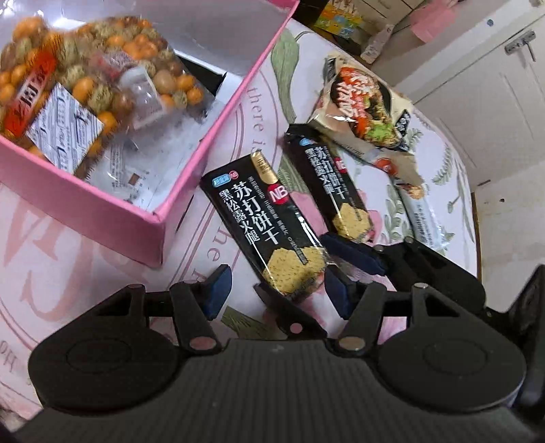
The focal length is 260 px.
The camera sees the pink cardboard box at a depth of 7 in.
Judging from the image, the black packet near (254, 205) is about 4 in long.
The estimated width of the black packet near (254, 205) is 2 in.
